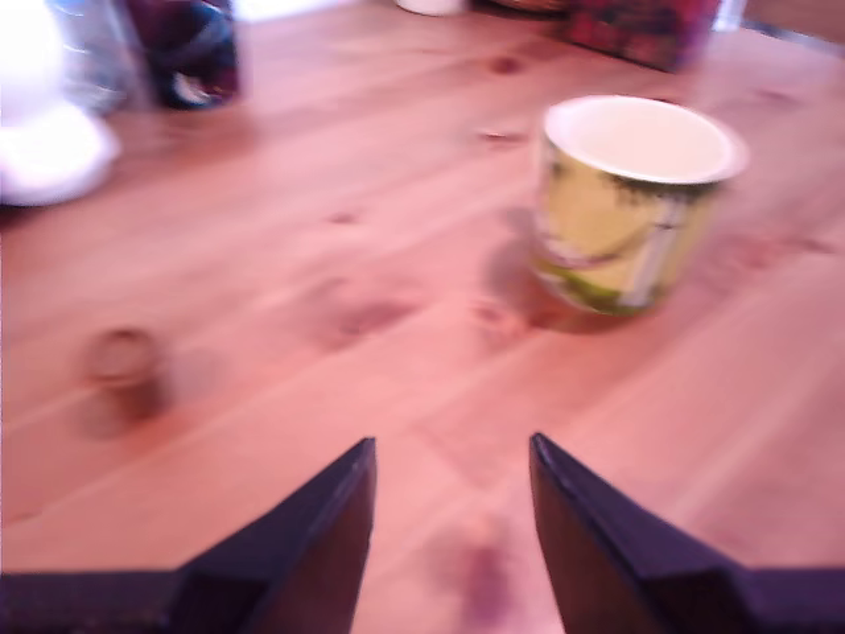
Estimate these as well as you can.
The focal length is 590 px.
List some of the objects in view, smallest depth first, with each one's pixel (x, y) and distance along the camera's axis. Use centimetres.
1. small brown cylinder: [126, 363], 22.3 cm
2. yellow paper cup: [629, 186], 24.6 cm
3. white object: [52, 151], 33.2 cm
4. clear glass: [95, 75], 40.5 cm
5. dark glass bottle: [189, 49], 40.8 cm
6. dark red box: [664, 35], 52.2 cm

